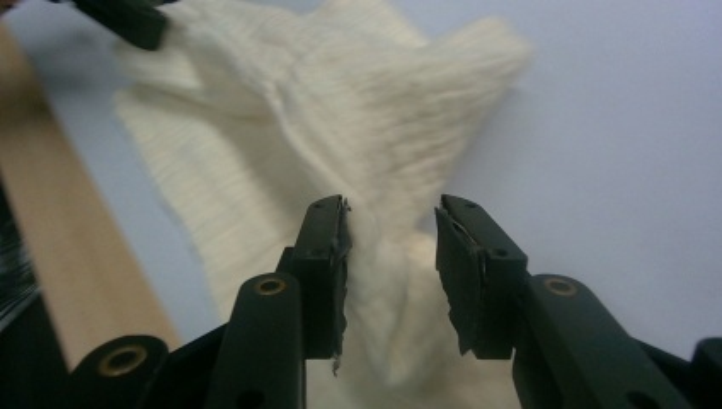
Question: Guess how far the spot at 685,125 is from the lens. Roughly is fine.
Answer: The depth is 18 centimeters.

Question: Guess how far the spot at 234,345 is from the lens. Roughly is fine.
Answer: The depth is 6 centimeters.

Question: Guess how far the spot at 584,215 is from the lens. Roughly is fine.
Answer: The depth is 16 centimeters.

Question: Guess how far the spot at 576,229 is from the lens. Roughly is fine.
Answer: The depth is 16 centimeters.

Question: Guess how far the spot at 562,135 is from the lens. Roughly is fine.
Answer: The depth is 18 centimeters.

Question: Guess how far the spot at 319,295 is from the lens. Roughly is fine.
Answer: The depth is 8 centimeters.

